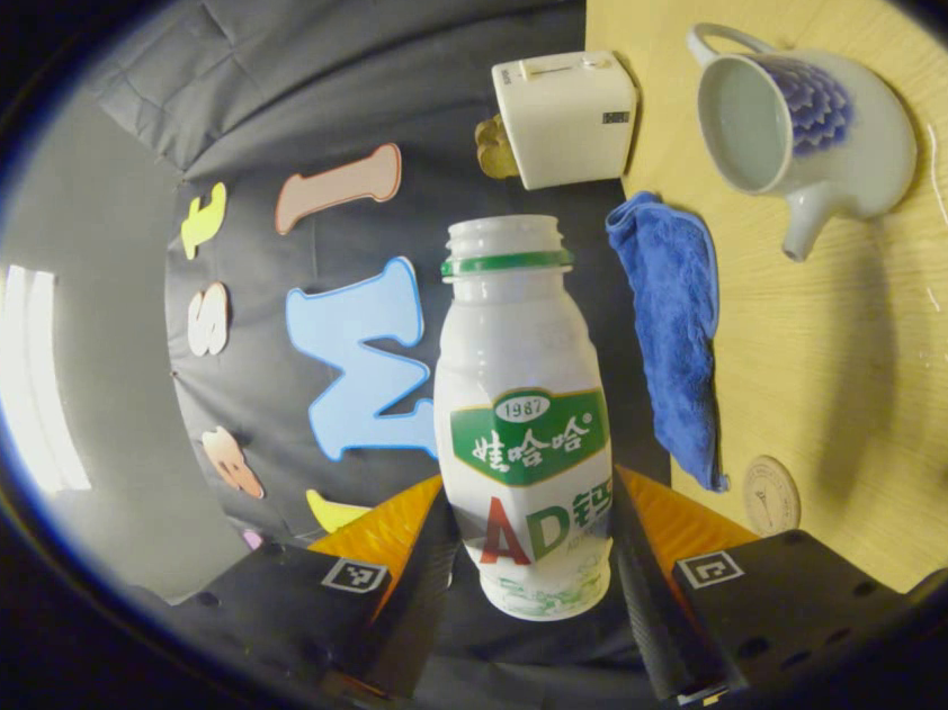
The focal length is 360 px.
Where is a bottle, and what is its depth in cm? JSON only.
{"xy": [520, 414], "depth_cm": 9.3}
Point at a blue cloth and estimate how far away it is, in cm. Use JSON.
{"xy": [661, 240], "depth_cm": 38.8}
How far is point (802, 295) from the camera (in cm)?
18.3
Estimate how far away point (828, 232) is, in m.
0.14
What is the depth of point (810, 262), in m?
0.17
